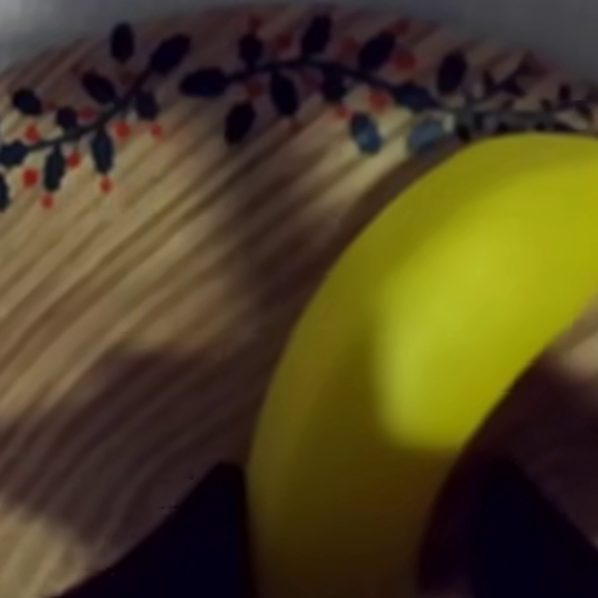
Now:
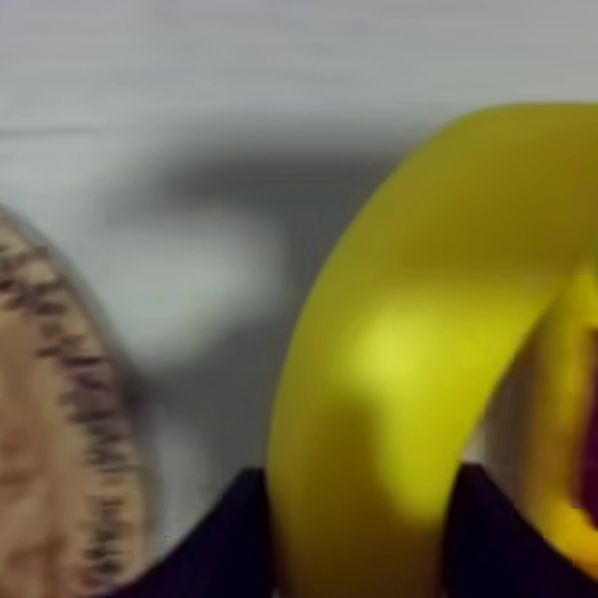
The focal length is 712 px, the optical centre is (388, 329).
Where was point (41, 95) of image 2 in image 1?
out of view
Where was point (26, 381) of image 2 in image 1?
out of view
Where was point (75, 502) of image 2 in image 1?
out of view
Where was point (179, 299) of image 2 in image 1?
out of view
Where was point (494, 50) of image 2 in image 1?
out of view
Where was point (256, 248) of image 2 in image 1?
out of view
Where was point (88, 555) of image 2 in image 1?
out of view
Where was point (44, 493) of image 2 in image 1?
out of view
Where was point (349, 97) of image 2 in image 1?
out of view
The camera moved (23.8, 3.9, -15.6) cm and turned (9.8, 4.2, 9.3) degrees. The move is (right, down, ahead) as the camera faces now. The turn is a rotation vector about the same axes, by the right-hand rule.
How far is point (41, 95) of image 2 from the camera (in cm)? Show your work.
Match in image 1: out of view, so can't triangulate
Depth: about 30.0 cm
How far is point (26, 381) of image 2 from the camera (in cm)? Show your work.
Match in image 1: out of view, so can't triangulate
Depth: about 29.1 cm
